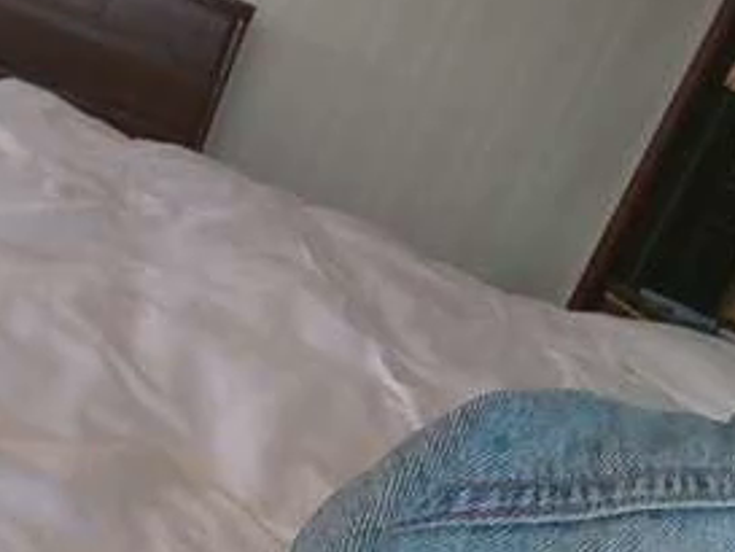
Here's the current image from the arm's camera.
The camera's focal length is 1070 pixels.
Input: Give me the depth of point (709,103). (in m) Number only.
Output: 3.90
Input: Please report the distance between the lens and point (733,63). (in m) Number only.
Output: 3.87
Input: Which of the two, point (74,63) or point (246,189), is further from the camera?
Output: point (74,63)
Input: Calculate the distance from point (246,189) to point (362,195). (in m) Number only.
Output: 2.29
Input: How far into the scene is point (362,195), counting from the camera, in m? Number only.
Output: 3.85
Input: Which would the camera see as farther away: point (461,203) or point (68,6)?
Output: point (461,203)
